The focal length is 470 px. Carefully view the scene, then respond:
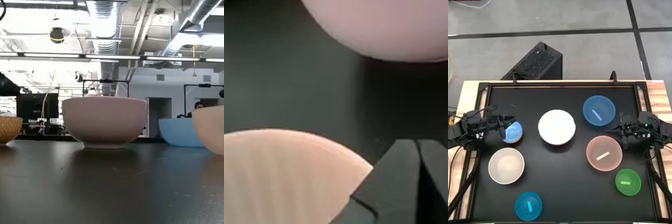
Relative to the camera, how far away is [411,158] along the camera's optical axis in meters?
0.093

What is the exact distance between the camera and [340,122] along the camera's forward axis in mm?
308

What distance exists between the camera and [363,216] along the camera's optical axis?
0.228 ft

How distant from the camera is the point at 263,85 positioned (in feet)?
1.217

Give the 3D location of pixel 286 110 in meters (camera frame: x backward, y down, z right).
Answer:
(-0.336, -0.002, -0.035)

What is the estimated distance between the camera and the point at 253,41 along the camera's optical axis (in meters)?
0.438

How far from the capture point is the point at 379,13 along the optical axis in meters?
0.264

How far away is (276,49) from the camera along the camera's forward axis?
1.348ft

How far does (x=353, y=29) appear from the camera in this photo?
28.0 centimetres

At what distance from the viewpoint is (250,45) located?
43.2 cm
